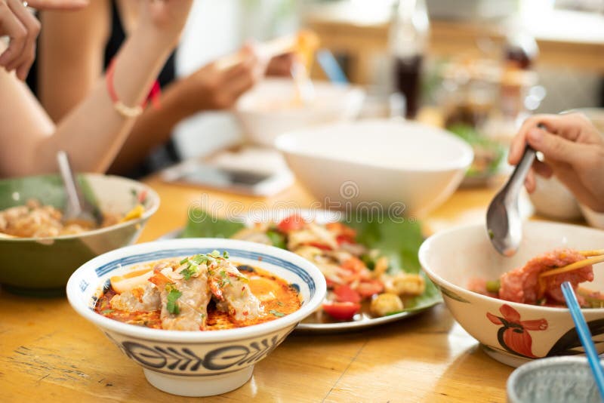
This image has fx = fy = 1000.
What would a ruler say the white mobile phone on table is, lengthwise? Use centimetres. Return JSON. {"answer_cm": 16.5}
